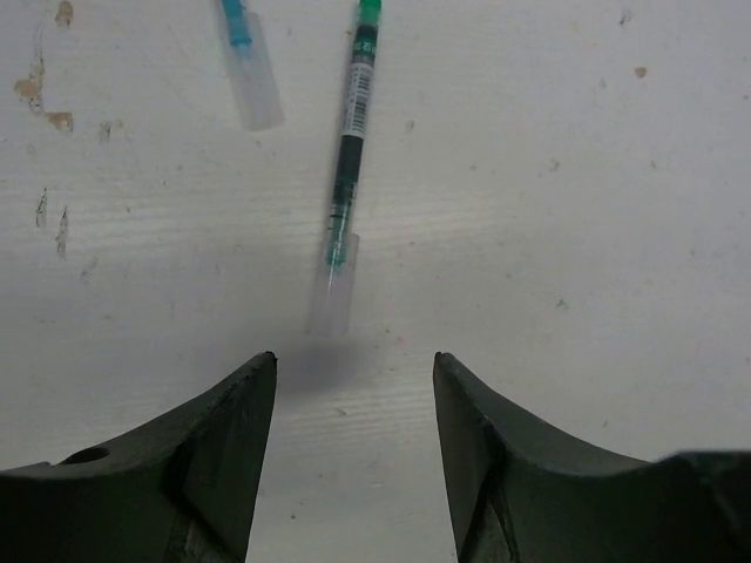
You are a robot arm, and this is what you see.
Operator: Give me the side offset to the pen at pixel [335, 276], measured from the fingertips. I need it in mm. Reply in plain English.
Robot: The horizontal offset in the image from the tool tip to the pen at pixel [335, 276] is 12 mm to the left.
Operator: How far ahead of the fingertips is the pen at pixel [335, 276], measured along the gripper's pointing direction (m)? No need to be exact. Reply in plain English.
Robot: Counting only the direction the gripper points, the pen at pixel [335, 276] is ahead of the jaw tips by 0.05 m.
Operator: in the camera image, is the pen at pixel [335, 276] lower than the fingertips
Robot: No.
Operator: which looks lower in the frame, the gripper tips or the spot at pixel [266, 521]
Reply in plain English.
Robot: In the frame, the spot at pixel [266, 521] appears lower than the gripper tips.
